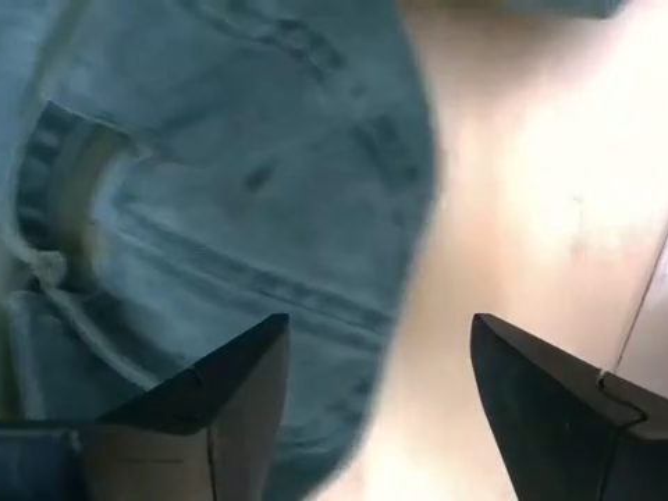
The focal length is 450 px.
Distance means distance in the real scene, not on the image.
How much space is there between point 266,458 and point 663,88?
0.17 m

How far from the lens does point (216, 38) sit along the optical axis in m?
0.15

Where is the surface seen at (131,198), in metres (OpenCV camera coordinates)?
(-0.068, -0.018, 0.153)

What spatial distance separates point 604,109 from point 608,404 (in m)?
0.13

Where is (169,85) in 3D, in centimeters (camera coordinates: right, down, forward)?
(-5.6, -5.6, 15.3)

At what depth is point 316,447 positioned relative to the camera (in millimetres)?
159

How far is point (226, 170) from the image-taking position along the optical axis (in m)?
0.16

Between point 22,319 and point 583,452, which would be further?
point 22,319

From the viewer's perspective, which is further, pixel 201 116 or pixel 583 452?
pixel 201 116

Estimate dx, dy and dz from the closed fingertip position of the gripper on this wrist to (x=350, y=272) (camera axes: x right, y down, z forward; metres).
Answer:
(-0.007, -0.013, 0.047)

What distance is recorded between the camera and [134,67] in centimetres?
15.2

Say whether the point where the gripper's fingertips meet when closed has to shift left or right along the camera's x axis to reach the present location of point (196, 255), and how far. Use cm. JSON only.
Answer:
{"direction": "left", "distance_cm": 5.8}

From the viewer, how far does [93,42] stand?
150 millimetres

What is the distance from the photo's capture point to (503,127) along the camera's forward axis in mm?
157

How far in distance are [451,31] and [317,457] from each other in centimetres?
15.8

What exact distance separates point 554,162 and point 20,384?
0.666 feet

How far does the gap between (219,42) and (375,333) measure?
4.38 inches

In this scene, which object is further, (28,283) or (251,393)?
(28,283)

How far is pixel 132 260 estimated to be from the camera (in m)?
0.15

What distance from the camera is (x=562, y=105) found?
0.15 meters

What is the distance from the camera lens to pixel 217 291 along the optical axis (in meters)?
0.15

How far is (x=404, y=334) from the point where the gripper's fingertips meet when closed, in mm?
55

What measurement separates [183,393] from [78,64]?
135mm

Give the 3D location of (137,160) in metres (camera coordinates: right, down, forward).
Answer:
(-0.067, -0.030, 0.154)

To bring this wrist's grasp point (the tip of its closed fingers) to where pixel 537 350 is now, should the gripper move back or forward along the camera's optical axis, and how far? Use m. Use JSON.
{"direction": "back", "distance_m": 0.026}
